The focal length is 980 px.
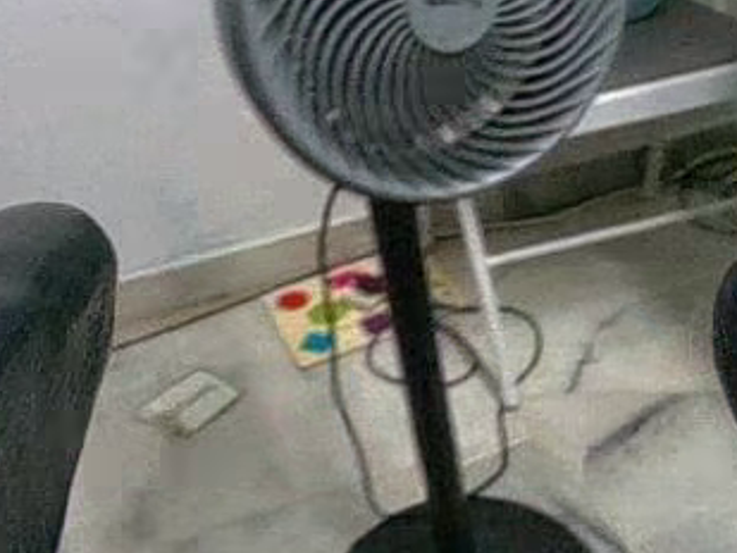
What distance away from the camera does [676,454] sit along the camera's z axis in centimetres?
113.8

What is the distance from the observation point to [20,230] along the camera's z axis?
8.8 centimetres

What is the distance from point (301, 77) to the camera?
57.7 centimetres

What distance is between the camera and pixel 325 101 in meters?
0.590

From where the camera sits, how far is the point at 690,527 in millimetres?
1053

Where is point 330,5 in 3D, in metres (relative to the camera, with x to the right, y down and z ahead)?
(-0.023, -0.161, 0.565)

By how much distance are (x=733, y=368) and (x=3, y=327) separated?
0.072m

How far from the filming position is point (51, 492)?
85 millimetres

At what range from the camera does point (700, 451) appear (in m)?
1.138

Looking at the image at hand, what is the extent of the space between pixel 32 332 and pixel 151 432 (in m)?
1.237

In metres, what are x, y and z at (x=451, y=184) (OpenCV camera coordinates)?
(0.053, -0.059, 0.624)

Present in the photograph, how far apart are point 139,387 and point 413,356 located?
25.17 inches

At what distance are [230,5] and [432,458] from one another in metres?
0.473

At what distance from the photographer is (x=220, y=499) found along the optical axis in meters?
1.162

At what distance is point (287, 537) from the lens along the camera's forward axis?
1.104 metres

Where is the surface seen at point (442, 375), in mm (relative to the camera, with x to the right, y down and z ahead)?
(63, 86, 845)
